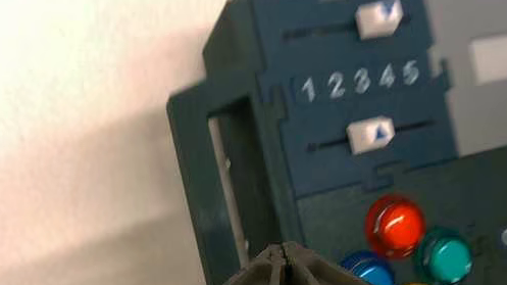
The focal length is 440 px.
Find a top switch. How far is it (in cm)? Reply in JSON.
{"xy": [379, 14], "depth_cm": 21.6}
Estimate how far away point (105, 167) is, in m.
0.275
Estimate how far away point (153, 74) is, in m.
0.287
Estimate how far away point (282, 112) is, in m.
0.215
